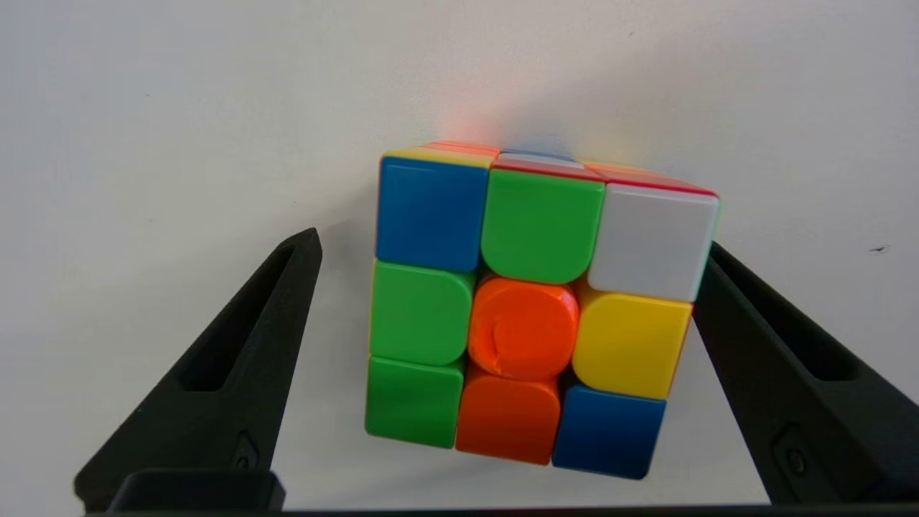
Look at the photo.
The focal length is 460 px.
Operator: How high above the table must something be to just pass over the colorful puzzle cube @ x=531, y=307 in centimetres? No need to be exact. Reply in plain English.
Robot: Measured up from the table, the highest point of the colorful puzzle cube @ x=531, y=307 is at 6 centimeters.
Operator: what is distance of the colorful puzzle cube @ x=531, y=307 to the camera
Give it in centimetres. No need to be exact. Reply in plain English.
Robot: The range from the camera to the colorful puzzle cube @ x=531, y=307 is 8 centimeters.
